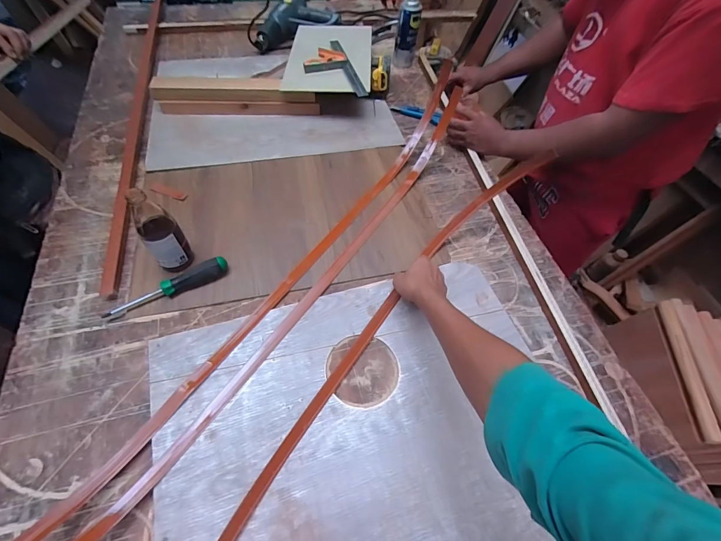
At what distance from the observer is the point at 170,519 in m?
0.440

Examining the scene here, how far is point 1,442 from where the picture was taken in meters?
0.476

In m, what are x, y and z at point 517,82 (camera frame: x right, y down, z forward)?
(0.946, -1.130, 2.083)

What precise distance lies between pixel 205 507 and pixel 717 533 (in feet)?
1.657

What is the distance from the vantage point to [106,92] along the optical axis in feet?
2.998

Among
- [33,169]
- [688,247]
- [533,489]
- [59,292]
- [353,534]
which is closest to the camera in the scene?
[533,489]

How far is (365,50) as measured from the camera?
3.109 feet

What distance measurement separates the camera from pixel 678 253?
4.493 feet

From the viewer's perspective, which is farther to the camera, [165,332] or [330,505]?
[165,332]

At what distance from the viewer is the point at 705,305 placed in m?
1.371

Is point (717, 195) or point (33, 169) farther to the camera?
point (717, 195)

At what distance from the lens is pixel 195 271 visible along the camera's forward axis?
60.8 centimetres

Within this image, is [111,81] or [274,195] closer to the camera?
[274,195]

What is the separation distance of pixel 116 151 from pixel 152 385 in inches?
22.84

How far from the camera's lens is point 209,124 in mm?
822

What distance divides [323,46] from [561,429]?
3.373ft

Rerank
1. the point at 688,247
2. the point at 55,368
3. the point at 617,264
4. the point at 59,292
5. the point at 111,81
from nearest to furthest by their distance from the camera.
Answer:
1. the point at 55,368
2. the point at 59,292
3. the point at 111,81
4. the point at 688,247
5. the point at 617,264

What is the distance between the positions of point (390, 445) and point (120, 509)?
0.354 m

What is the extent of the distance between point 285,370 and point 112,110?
838 mm

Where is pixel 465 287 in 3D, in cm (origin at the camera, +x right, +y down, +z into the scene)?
(19.7, 3.2, 65.3)

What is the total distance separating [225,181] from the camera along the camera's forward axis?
30.03 inches

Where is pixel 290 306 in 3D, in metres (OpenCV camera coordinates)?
(-0.124, 0.063, 0.618)

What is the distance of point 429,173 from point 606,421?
0.665 metres
